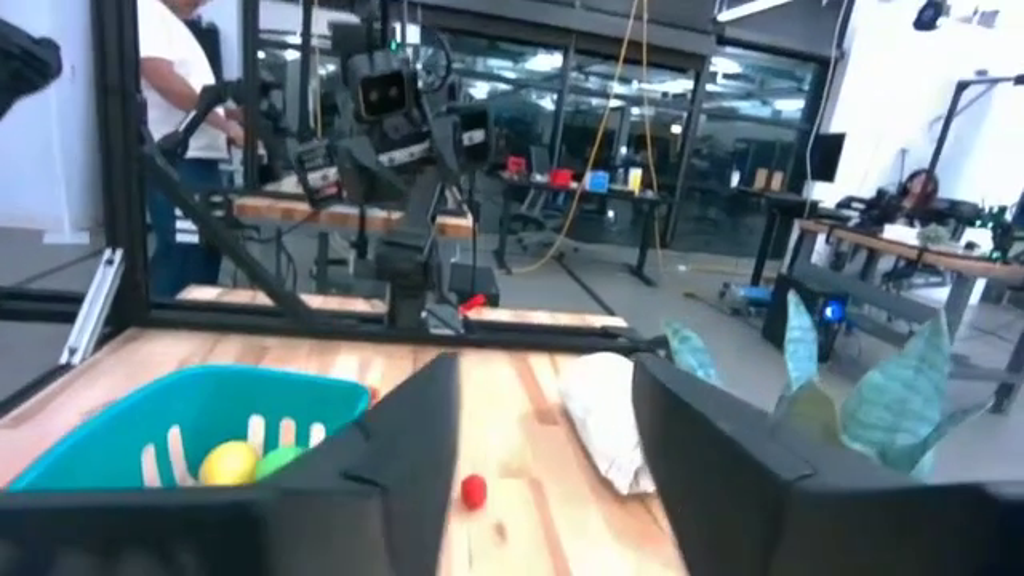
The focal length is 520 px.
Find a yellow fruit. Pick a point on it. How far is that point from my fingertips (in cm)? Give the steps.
Where the fingertips would meet: at (560, 375), depth ≈ 10.9 cm
Yellow fruit: at (229, 464), depth ≈ 40.4 cm
Ahead = object depth − fingertip depth = 40.4 − 10.9 = 29.5 cm
Right of the fingertips ≈ -23.0 cm
Down from the fingertips ≈ 12.0 cm
Distance = √(ahead² + right² + down²) = √(29.5² + (-23.0)² + 12.0²) = 39.3 cm
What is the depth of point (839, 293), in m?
3.409
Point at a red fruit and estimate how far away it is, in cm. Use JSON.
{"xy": [474, 485], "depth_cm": 45.3}
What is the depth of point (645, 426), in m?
0.099
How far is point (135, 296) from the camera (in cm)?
68.1
